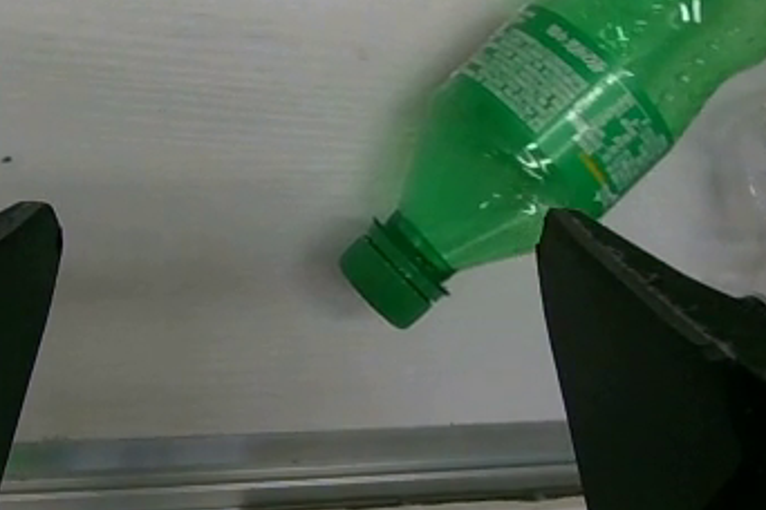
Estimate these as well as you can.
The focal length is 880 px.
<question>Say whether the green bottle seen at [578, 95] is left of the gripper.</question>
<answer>No.</answer>
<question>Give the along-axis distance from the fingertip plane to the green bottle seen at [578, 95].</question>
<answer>Around 7.3 cm.</answer>
